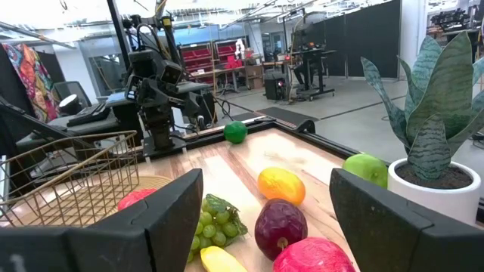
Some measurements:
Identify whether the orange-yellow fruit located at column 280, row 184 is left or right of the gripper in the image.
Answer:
To line up with the orange-yellow fruit located at column 280, row 184, the gripper must shift right.
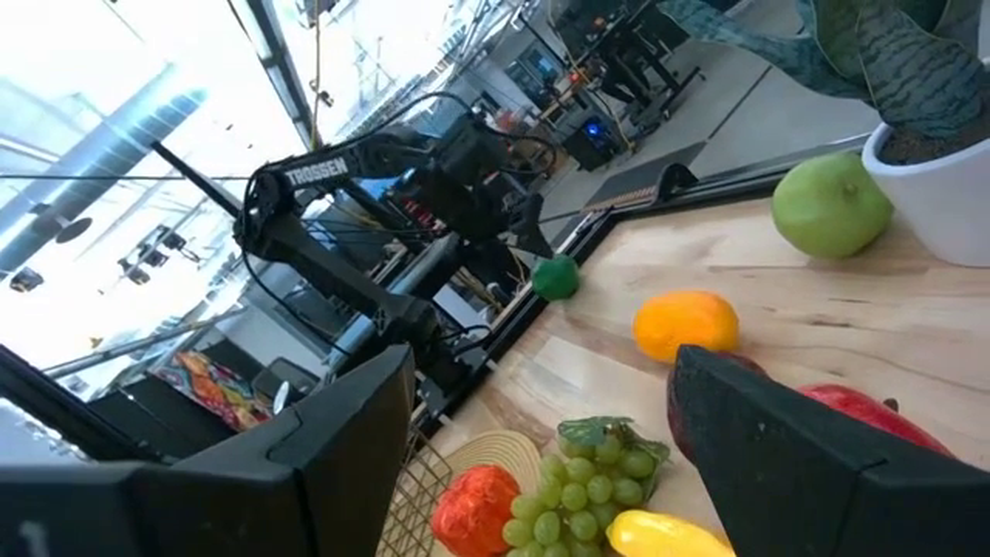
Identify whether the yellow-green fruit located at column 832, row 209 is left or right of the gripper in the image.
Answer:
To line up with the yellow-green fruit located at column 832, row 209, the gripper must shift right.
